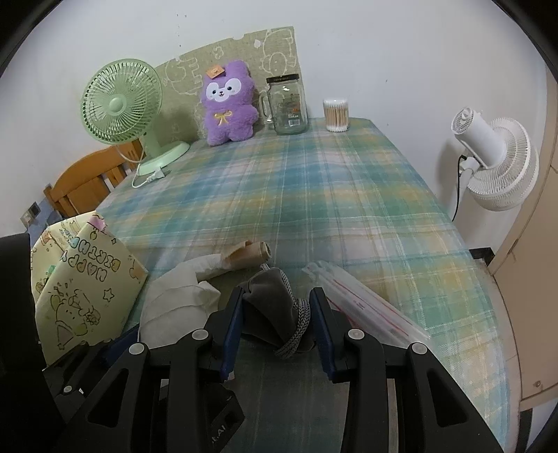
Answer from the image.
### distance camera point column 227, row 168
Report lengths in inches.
Estimated at 14.6 inches.

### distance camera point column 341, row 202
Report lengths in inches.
Estimated at 9.6 inches.

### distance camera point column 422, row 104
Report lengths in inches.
Estimated at 16.3 inches.

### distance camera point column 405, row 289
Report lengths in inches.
Estimated at 6.0 inches.

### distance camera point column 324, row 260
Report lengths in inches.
Estimated at 7.5 inches.

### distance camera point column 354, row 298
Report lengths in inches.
Estimated at 6.0 inches.

